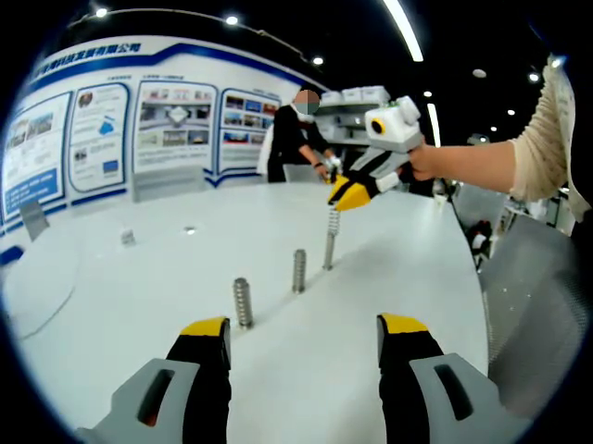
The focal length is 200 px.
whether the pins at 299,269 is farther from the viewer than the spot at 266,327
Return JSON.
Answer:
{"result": true}
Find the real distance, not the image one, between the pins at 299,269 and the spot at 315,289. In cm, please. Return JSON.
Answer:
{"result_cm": 4.2}
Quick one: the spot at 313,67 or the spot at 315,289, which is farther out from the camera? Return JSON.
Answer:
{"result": "spot at 313,67"}
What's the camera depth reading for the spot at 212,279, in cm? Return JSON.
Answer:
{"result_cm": 25.2}
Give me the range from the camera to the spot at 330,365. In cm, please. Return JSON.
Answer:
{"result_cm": 14.0}
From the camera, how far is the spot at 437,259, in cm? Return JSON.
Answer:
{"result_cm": 33.4}
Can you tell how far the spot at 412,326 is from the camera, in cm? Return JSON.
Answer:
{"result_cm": 8.2}
